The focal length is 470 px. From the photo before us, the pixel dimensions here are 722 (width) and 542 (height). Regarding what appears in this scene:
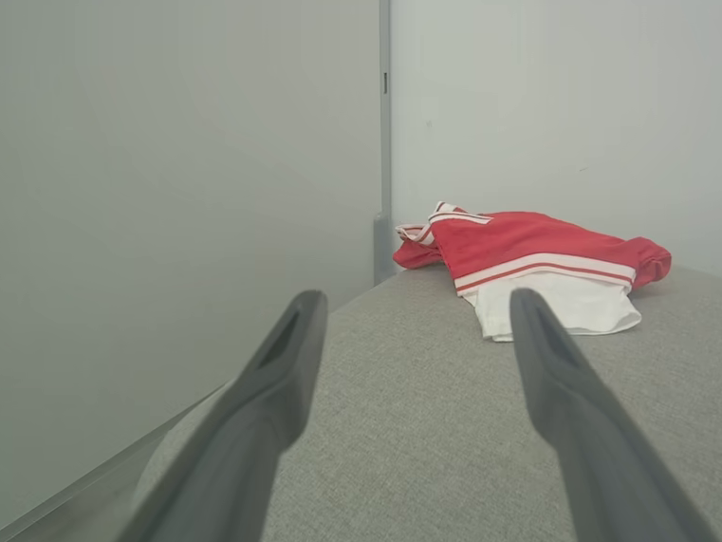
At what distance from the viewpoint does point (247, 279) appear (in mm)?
793

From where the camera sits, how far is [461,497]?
25.4 centimetres

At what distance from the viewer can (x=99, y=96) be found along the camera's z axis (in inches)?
21.80

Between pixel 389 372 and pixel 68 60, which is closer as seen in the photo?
pixel 389 372

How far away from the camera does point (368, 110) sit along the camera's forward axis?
2.883ft

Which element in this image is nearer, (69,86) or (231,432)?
(231,432)

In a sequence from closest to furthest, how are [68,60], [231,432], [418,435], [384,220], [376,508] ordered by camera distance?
[231,432] → [376,508] → [418,435] → [68,60] → [384,220]

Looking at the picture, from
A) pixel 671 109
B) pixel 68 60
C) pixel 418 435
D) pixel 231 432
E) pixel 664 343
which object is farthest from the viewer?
pixel 671 109

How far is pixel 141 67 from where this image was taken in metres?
0.575

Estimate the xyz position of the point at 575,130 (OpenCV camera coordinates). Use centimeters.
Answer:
(33.7, -22.3, 69.0)

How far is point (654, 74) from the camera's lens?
58.6 centimetres

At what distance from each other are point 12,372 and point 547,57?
81.4cm

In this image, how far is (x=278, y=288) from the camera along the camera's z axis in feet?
2.795

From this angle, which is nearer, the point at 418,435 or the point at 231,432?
the point at 231,432

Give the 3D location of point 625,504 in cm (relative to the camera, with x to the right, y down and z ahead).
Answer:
(3.3, 3.0, 5.4)

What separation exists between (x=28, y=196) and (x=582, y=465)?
1.993ft

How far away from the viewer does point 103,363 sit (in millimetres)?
645

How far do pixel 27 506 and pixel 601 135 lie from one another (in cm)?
92.5

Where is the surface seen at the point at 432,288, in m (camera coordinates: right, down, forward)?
(0.072, 0.017, 0.466)

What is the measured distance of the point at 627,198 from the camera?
66.7 centimetres

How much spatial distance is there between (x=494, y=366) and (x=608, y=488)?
0.292 metres

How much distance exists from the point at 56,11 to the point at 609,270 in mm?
593

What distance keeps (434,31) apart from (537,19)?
19.4cm
